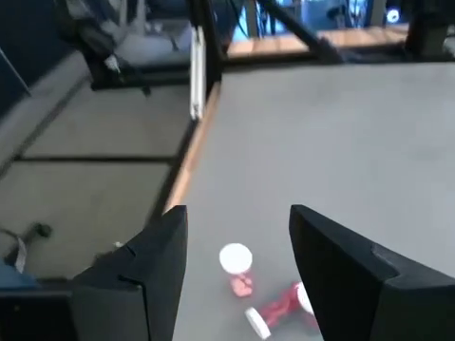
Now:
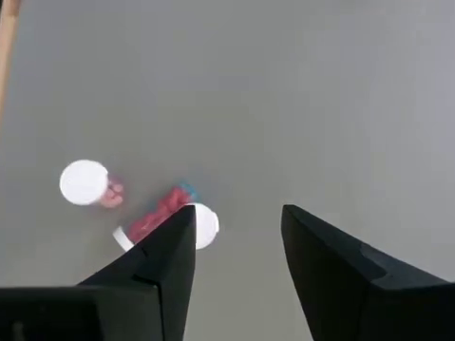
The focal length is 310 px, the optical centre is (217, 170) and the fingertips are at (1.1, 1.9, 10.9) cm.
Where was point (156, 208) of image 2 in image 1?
[279, 297]
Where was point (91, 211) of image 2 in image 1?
[227, 296]
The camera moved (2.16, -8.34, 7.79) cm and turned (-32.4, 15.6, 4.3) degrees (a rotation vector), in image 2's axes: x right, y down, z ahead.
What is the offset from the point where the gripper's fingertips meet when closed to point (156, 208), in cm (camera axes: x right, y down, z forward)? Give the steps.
Match in image 1: (279, 297)
Lens distortion: small
Without the rotation = (279, 297) rotated by (32.4, -15.6, -4.3) degrees = (193, 112)
Shift in y = 112 - 208 = -96 px
Pixels from centre = 112 - 170 = -58 px
Depth = (focal length × move down - pixels from centre × move ahead) / shift = (310 × (-8.34) - (-58) × 7.79) / (-96) = (-2585.4 - (-451.82)) / (-96) = -2133.58 / (-96) = 22.2 cm
Right of the camera = (x - centre x) × depth / focal length = (156 - 217) × 22.2 / 310 = -4.4 cm
Down from the camera = (y - centre y) × depth / focal length = (208 - 170) × 22.2 / 310 = 2.7 cm
From the fingertips = (right, down, depth) - fingertips = (-4.4, 2.7, 22.2) - (1.1, 1.9, 10.9) = (-5.5, 0.8, 11.3) cm
Would closing now pinch that exact spot? no
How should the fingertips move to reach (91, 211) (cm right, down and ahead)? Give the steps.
Match in image 1: (227, 296)
Lens distortion: small
Without the rotation = (227, 296) rotated by (32.4, -15.6, -4.3) degrees = (143, 116)
Shift in y = 116 - 211 = -95 px
Pixels from centre = 116 - 170 = -54 px
Depth = (focal length × move down - pixels from centre × move ahead) / shift = (310 × (-8.34) - (-54) × 7.79) / (-95) = (-2585.4 - (-420.66)) / (-95) = -2164.74 / (-95) = 22.8 cm
Right of the camera = (x - centre x) × depth / focal length = (91 - 217) × 22.8 / 310 = -9.3 cm
Down from the camera = (y - centre y) × depth / focal length = (211 - 170) × 22.8 / 310 = 3.0 cm
From the fingertips = (right, down, depth) - fingertips = (-9.3, 3.0, 22.8) - (1.1, 1.9, 10.9) = (-10.4, 1.1, 11.9) cm
Would closing now pinch that exact spot? no
